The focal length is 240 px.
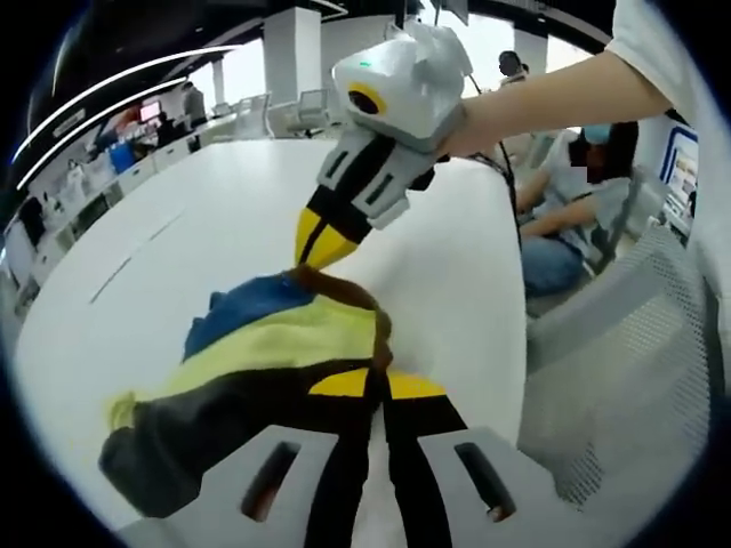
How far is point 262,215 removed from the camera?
1.084 feet

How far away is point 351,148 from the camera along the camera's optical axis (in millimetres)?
174

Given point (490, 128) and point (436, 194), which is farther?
point (436, 194)

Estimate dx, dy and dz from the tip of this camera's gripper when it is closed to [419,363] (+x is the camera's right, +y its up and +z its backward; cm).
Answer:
(3.7, -2.3, -5.1)

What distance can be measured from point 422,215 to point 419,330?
18.7 cm

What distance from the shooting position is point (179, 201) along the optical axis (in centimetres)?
39.4

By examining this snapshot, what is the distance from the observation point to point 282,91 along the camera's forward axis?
3097 mm

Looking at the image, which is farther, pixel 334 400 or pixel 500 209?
pixel 500 209

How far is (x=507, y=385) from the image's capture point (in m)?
0.156

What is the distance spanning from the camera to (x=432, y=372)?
0.555ft

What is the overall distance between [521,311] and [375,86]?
0.230 meters

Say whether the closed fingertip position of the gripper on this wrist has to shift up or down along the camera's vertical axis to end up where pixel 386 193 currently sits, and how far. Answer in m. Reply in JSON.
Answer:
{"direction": "up", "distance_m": 0.103}

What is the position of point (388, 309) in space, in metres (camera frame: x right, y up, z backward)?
(0.012, -0.037, -0.212)

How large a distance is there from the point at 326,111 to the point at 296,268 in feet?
11.334

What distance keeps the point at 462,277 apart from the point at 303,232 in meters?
0.164

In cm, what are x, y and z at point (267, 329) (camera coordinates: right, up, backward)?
(-7.2, -4.1, -14.8)

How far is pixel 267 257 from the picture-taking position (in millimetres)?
261

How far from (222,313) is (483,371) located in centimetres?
20.8

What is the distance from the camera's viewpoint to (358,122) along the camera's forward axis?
166 mm

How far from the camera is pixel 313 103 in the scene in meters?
2.903

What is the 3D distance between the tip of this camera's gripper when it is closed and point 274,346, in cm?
6.2

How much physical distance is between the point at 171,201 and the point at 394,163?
54.6 centimetres

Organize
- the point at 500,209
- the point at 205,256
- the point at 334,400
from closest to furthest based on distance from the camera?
the point at 334,400 → the point at 205,256 → the point at 500,209

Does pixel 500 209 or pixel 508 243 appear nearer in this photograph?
pixel 508 243

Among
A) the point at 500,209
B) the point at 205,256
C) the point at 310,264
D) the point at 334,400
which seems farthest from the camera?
the point at 500,209

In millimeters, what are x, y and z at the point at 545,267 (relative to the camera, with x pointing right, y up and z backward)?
(524, 2, -613)

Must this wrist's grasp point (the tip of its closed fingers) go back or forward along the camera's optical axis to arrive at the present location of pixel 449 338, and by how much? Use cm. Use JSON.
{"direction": "forward", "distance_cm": 6.7}
